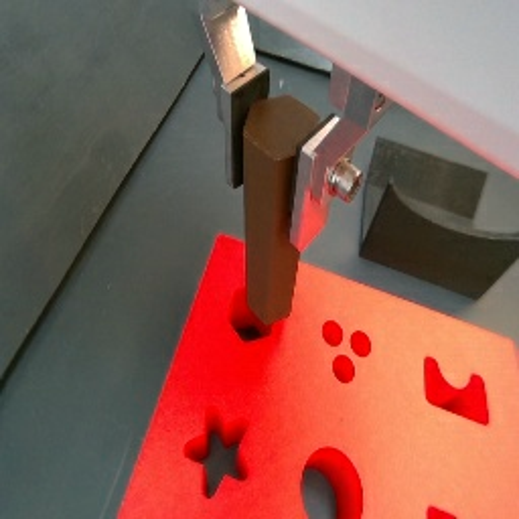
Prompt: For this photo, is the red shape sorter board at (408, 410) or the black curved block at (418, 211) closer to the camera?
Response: The red shape sorter board is nearer the lens.

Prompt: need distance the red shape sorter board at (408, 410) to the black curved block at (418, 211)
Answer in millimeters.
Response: About 131 mm, straight-line.

